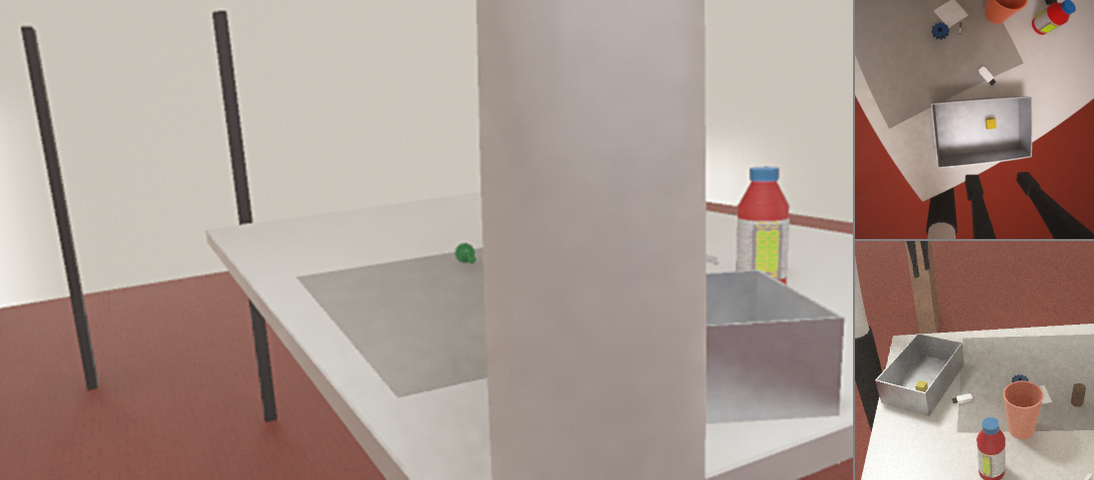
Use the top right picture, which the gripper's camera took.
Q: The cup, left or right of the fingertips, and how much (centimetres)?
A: 6.6 cm right
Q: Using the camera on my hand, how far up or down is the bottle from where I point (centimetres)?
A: 22.9 cm up
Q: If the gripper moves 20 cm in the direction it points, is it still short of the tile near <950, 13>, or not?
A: yes
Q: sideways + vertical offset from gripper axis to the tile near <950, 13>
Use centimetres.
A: 3.6 cm left / 25.0 cm up
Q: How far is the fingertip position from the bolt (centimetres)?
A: roughly 35.5 cm
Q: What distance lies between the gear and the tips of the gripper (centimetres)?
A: roughly 35.2 cm
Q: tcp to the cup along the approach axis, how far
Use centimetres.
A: roughly 21.4 cm
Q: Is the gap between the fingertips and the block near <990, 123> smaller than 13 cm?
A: no
